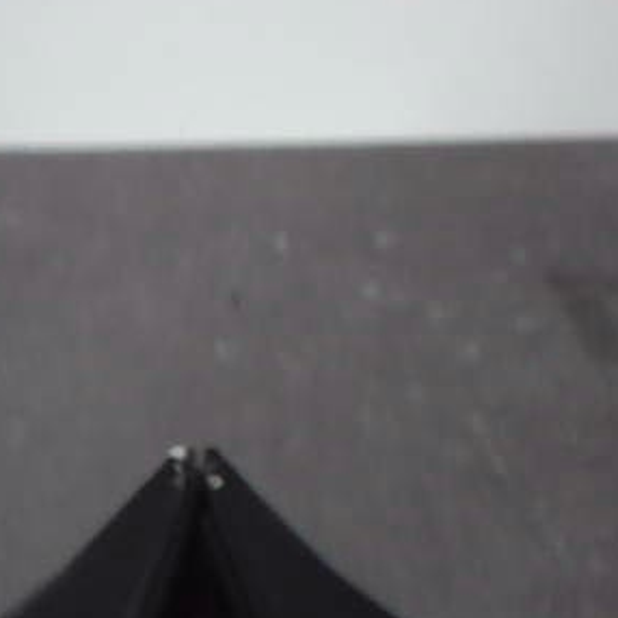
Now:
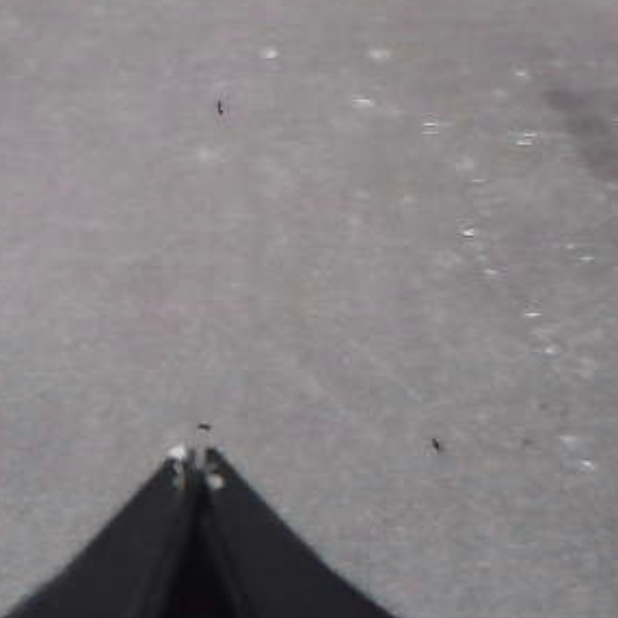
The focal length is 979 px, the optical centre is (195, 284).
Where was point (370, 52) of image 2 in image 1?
[376, 238]
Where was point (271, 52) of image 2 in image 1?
[282, 242]
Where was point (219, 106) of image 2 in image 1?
[234, 300]
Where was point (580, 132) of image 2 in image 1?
[578, 315]
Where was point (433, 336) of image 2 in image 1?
[445, 535]
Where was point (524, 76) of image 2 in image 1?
[522, 258]
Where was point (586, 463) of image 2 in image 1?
out of view
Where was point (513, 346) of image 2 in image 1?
[523, 544]
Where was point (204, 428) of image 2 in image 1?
out of view
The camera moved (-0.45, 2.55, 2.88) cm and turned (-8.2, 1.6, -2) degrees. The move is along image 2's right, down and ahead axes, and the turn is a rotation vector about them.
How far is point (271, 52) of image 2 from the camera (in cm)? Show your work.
Same point in image 1: (282, 242)
Lens distortion: small
With the camera's turn undone = (282, 242) rotated by (8.2, -1.6, 2) degrees = (260, 103)
Shift in y = 103 - 52 = 51 px
Pixels from centre = 103 - 284 = -181 px
Depth = (focal length · move down - pixels from centre · move ahead) / shift = (979 · 2.55 - (-181) · 2.88) / 51 = (2496.45 - (-521.28)) / 51 = 3017.73 / 51 = 59.2 cm
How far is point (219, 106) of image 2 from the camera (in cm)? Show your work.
Same point in image 1: (234, 300)
Lens distortion: small
With the camera's turn undone = (234, 300) rotated by (8.2, -1.6, 2) degrees = (209, 160)
Shift in y = 160 - 106 = 54 px
Pixels from centre = 160 - 284 = -124 px
Depth = (focal length · move down - pixels from centre · move ahead) / shift = (979 · 2.55 - (-124) · 2.88) / 54 = (2496.45 - (-357.12)) / 54 = 2853.57 / 54 = 52.8 cm
